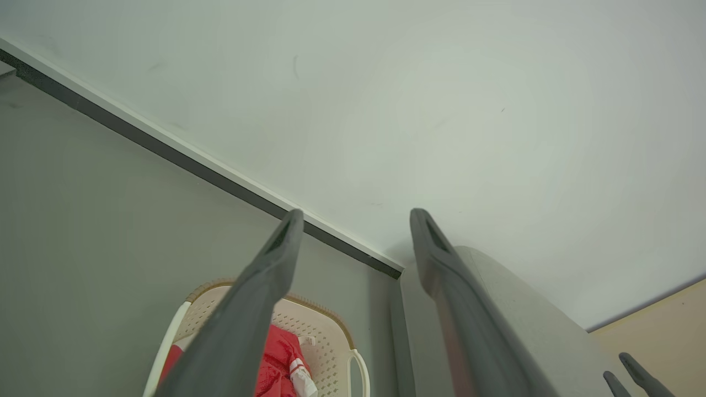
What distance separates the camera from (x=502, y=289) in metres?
0.596

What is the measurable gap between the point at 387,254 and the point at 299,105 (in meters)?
0.558

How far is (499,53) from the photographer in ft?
1.620

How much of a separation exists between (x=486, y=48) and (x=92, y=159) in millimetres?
780

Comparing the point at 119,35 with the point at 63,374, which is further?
the point at 119,35

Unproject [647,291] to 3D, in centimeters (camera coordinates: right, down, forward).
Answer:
(129.0, 44.1, 109.5)

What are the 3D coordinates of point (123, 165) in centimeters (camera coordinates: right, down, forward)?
(-47.0, -5.1, 55.0)

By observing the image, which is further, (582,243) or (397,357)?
(582,243)

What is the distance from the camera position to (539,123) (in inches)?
23.33

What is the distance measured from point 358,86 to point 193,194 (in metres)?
0.444

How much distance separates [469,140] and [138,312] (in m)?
0.707

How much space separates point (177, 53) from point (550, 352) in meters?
0.911

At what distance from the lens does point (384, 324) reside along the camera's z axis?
2.477 ft

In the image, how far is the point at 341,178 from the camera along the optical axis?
2.220ft

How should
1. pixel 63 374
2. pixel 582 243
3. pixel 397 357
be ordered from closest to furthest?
pixel 63 374
pixel 397 357
pixel 582 243

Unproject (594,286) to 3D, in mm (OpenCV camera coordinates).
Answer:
(991, 393, 1058)

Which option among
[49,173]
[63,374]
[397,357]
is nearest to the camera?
[63,374]

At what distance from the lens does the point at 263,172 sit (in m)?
0.661

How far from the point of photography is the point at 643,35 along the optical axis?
0.472 m

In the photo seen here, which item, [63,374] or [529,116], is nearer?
[63,374]

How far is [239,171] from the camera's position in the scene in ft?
2.156

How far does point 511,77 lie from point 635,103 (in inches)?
12.56

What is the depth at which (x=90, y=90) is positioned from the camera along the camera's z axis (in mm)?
503
